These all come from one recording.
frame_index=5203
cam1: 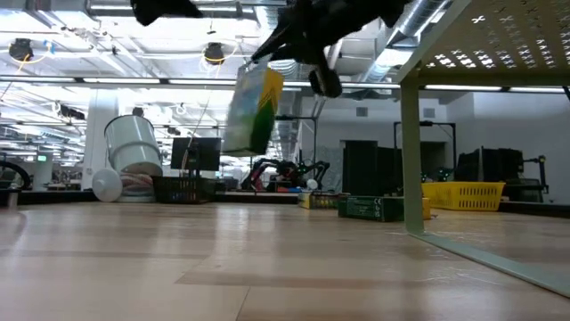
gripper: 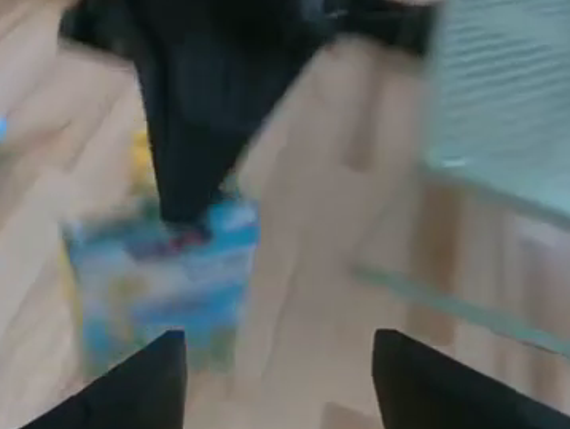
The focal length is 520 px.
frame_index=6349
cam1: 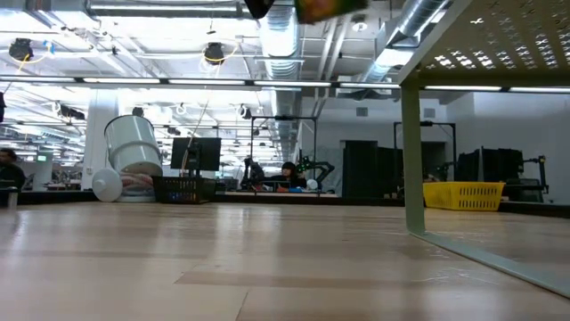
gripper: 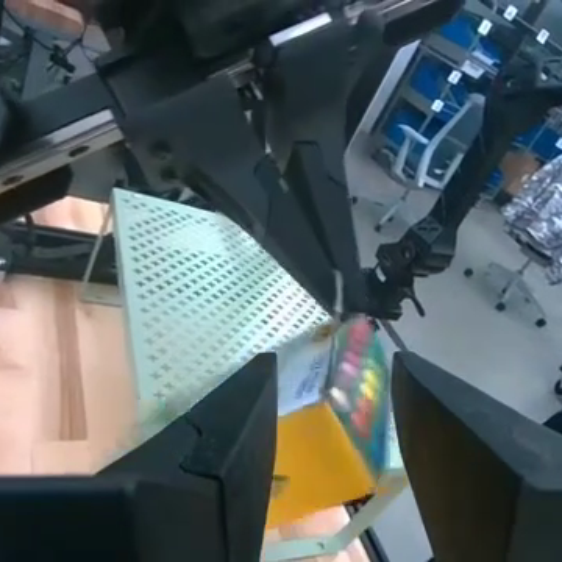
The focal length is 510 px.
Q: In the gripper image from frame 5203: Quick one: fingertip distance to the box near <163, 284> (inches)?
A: The box near <163, 284> is 4.2 inches away.
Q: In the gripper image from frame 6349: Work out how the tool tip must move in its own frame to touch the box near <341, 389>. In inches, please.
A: Roughly 0.1 inches right, 0.7 inches down and 0.9 inches forward.
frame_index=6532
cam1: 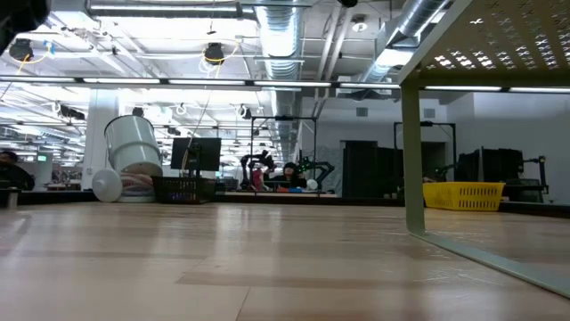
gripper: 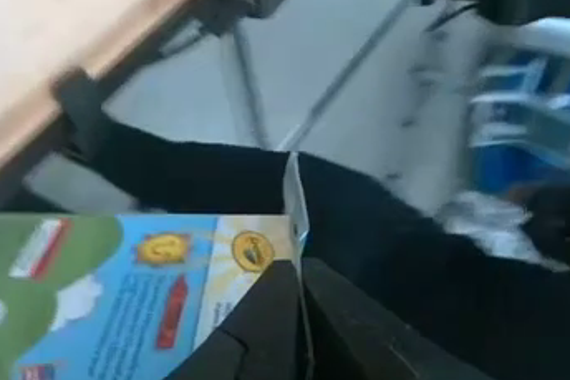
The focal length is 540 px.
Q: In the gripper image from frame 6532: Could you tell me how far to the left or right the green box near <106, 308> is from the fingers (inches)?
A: 1.7 inches left, roughly.
